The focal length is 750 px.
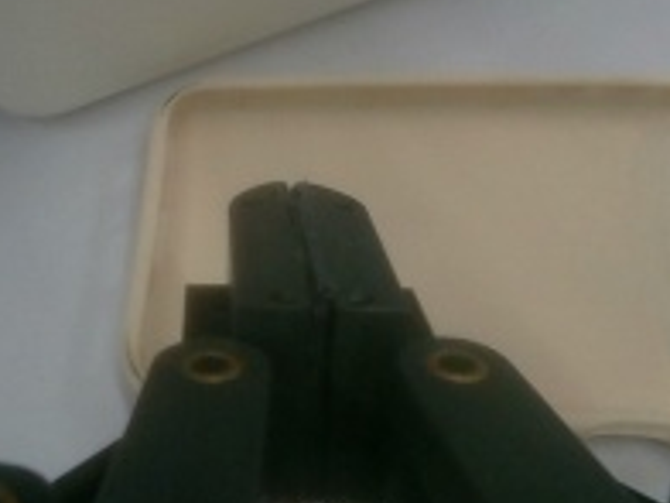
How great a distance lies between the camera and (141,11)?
157 mm

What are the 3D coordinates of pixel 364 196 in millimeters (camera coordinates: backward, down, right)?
(-175, -13, 6)

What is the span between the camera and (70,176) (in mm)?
175

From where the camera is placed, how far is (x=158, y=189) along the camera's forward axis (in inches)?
6.69

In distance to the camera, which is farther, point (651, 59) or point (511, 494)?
point (651, 59)

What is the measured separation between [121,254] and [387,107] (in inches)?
2.89

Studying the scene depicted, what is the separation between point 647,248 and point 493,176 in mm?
35

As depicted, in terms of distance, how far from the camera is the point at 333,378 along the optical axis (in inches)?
3.04

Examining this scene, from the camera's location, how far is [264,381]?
0.226 feet

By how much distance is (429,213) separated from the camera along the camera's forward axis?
17.3cm

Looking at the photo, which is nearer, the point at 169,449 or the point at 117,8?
the point at 169,449

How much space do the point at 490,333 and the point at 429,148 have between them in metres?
0.046

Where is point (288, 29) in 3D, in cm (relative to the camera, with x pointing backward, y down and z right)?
(-19.1, -5.8, -1.2)

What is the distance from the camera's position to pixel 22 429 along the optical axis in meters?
0.149

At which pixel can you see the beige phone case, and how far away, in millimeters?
(555, 258), 170 millimeters

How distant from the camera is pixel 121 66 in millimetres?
170

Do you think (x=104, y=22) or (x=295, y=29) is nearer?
(x=104, y=22)

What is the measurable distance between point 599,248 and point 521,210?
0.059 feet
